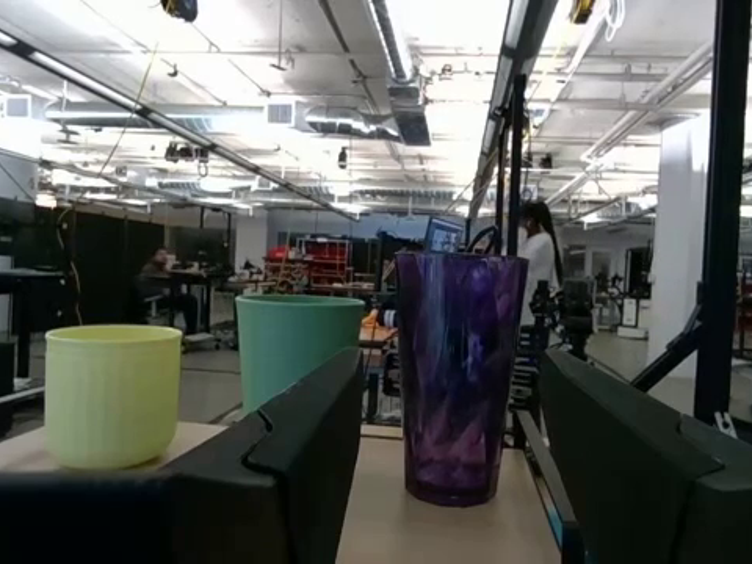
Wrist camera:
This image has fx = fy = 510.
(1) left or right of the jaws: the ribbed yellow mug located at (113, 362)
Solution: Left, judging by the image.
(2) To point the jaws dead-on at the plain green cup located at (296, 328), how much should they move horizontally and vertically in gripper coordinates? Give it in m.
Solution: The sideways and vertical offset from the gripper's axis to the plain green cup located at (296, 328) is 0.082 m to the left and 0.073 m down.
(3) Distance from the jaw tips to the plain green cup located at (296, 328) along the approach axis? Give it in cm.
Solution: Roughly 18.3 cm.
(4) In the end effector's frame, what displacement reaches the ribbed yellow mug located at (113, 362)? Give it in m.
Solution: In the tool frame, the offset from the fingertips to the ribbed yellow mug located at (113, 362) is 0.208 m to the left, 0.105 m down and 0.196 m forward.
